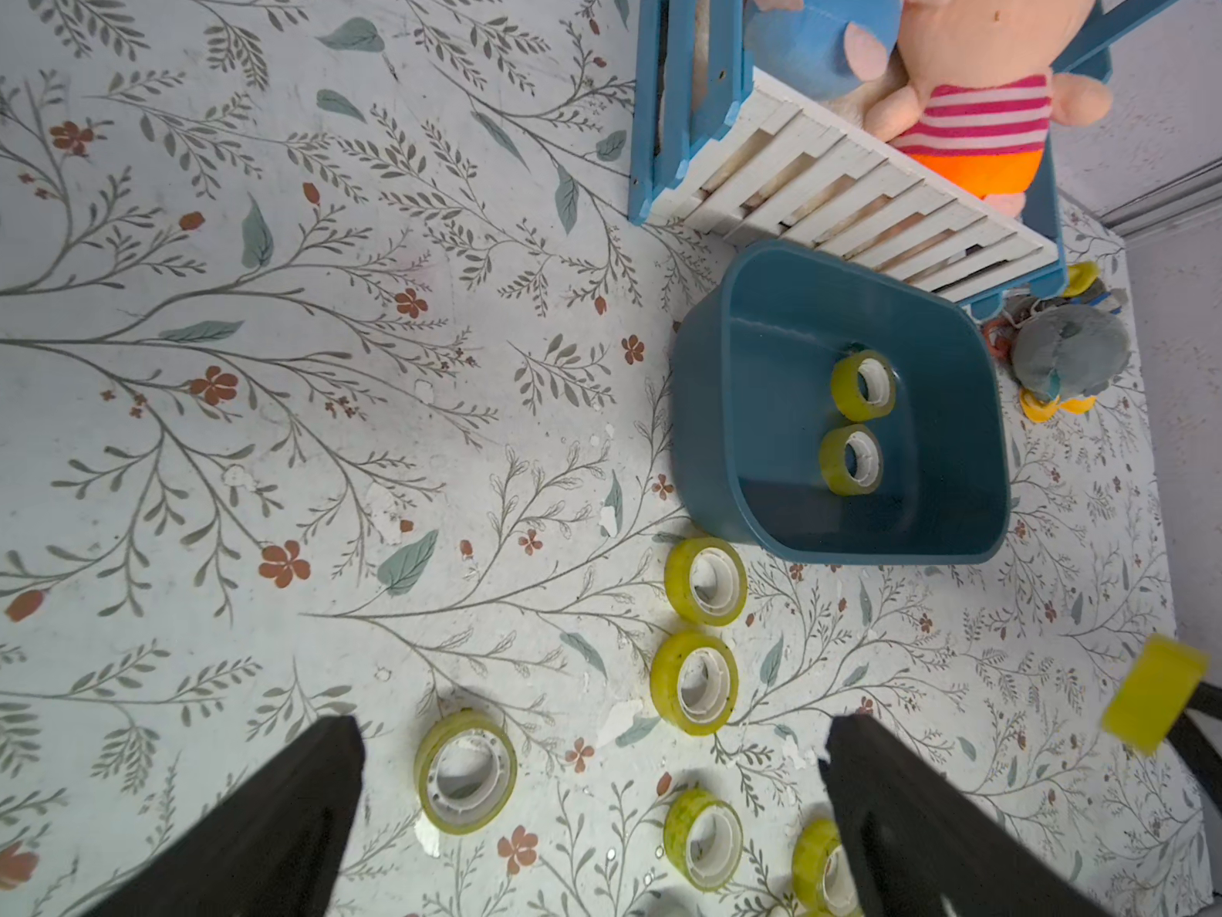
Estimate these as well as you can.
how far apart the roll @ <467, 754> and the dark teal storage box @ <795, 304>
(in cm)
31.6 cm

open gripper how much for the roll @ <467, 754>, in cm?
4.7 cm

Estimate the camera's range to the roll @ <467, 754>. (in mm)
242 mm

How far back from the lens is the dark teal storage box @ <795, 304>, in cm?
35.1 cm

